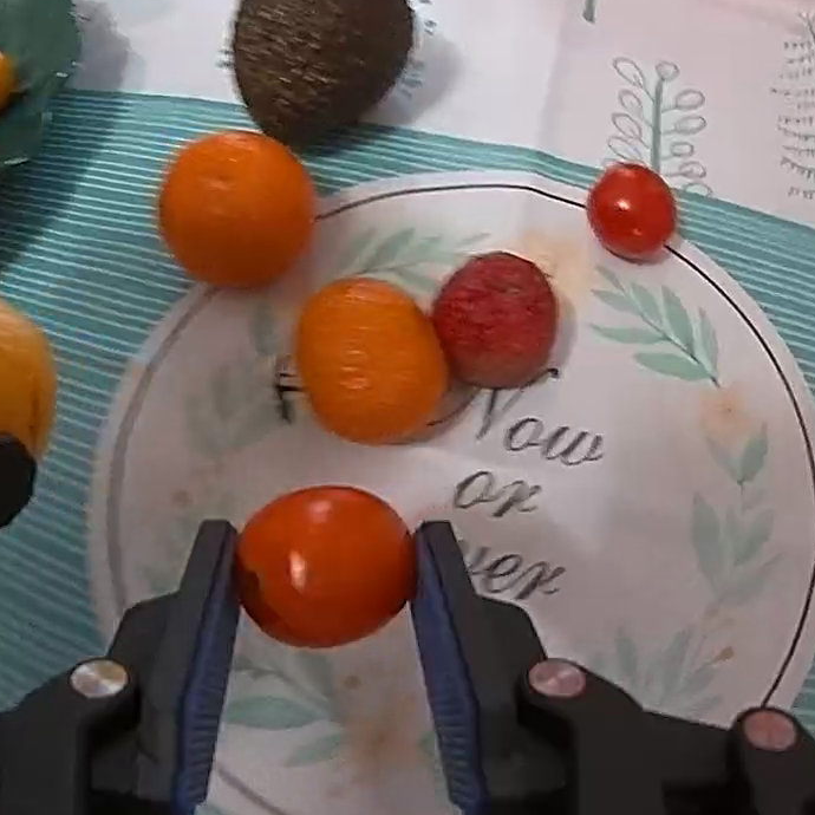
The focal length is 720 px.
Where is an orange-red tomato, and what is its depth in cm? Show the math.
Pixel: (323, 564)
Edges: (238, 567), (415, 567)
Span in pixels = 415 - 238 = 177 px
True span ≈ 2.8 cm
Depth = focal length * true span / span in pixels = 720 * 2.8 / 177 = 11.4 cm
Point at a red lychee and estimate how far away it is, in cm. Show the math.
Pixel: (494, 315)
Edges: (474, 256), (524, 385)
Span in pixels = sqrt((524 - 474)^2 + (385 - 256)^2) = 138 px
True span ≈ 3.5 cm
Depth = focal length * true span / span in pixels = 720 * 3.5 / 138 = 18.3 cm
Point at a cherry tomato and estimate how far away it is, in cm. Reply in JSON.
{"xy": [632, 209], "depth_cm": 18.9}
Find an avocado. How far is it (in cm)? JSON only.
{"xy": [323, 38], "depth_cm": 20.4}
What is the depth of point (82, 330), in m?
0.215
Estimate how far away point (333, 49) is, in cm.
20.5
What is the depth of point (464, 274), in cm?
18.1
